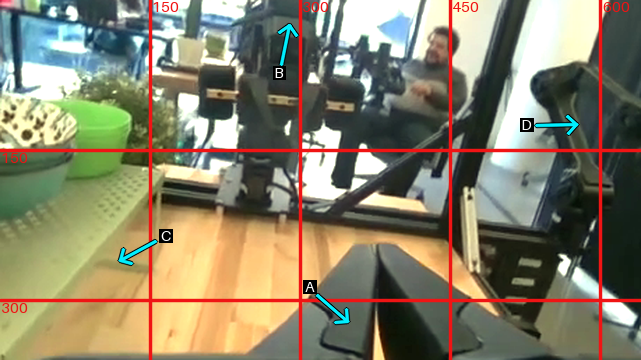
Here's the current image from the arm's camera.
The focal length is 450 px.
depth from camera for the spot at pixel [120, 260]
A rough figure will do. 23in
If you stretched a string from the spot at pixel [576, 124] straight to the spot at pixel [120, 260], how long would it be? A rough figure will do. 33in
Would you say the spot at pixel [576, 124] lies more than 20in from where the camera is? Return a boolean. true
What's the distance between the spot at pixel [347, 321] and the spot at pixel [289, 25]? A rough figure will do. 19in
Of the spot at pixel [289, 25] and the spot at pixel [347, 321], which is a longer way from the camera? the spot at pixel [289, 25]
